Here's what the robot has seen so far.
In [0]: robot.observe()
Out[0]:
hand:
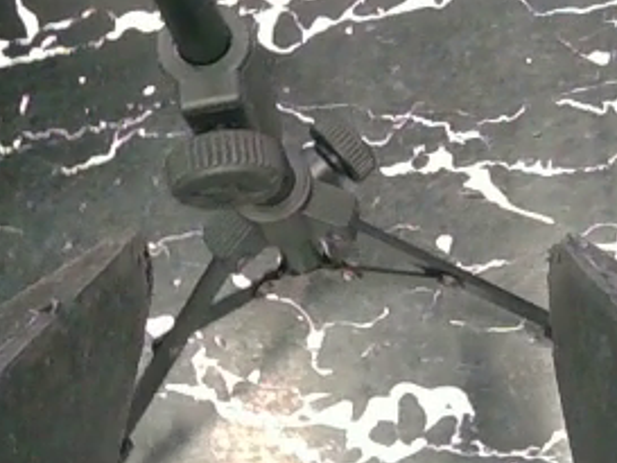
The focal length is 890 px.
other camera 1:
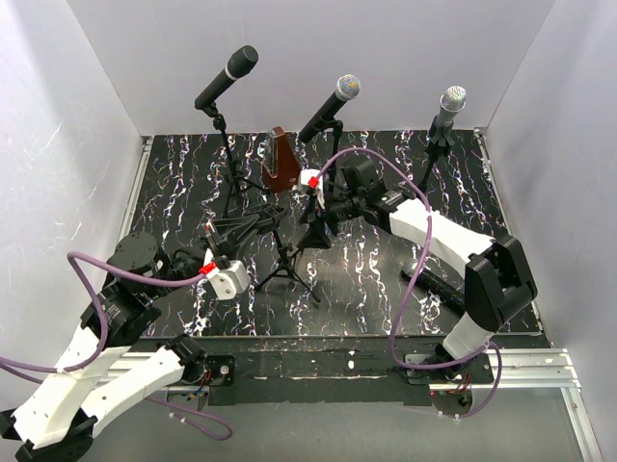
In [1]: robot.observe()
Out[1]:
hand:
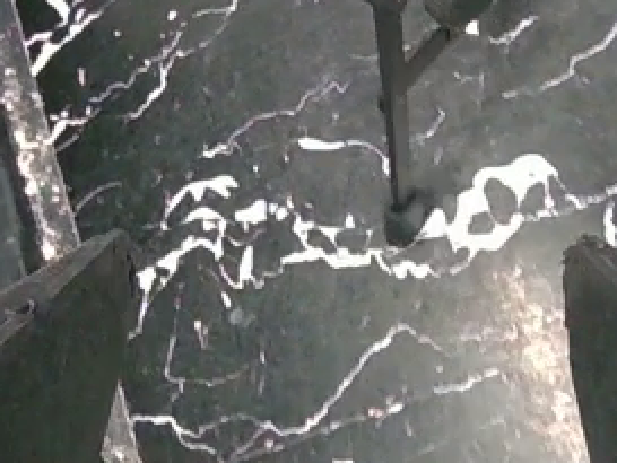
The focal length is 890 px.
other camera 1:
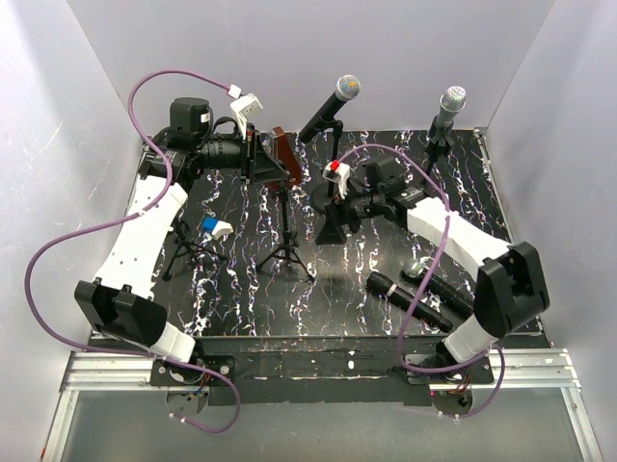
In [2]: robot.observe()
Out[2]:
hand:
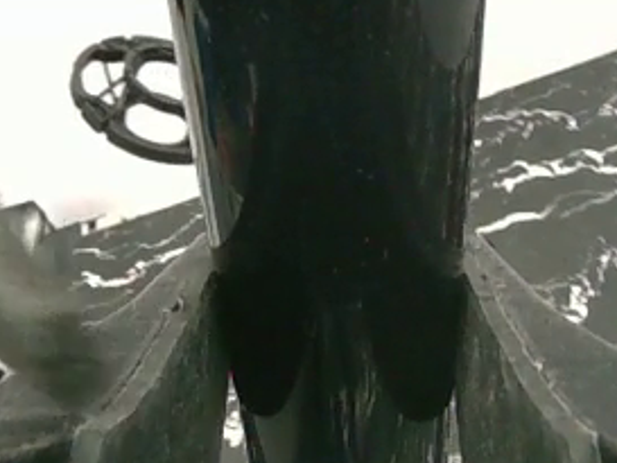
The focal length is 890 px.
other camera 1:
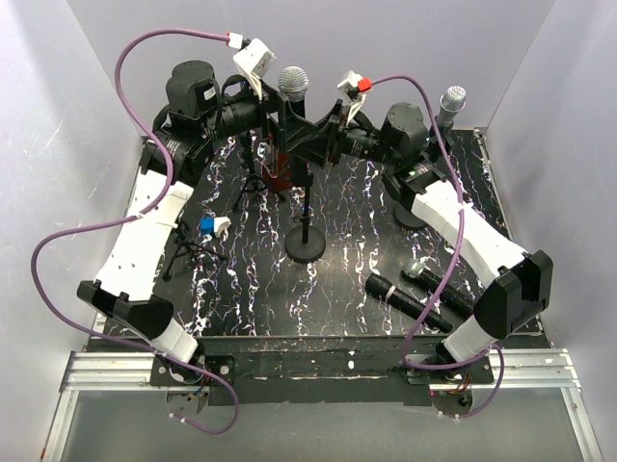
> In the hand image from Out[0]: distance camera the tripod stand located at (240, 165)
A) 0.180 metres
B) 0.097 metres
A)
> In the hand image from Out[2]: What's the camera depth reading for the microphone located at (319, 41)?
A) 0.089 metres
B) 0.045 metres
A)
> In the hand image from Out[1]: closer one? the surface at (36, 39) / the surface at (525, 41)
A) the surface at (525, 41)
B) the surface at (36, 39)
A)
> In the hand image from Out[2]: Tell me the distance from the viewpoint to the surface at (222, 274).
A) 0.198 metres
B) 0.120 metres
B)
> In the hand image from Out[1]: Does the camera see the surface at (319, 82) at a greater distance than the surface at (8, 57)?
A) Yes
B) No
B)
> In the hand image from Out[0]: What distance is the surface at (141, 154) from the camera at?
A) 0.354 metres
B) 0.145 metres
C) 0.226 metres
A)
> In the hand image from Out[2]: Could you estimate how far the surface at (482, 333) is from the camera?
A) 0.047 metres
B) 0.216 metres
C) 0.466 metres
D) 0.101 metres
D)
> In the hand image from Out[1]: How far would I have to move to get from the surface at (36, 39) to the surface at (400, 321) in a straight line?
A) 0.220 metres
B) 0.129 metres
A)
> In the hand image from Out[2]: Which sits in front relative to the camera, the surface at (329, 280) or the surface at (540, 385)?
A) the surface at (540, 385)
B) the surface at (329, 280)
A)
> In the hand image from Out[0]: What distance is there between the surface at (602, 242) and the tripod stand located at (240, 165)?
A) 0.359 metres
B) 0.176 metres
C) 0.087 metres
B)
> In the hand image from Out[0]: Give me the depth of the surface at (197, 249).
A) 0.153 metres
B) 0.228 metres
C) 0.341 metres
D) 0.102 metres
C)
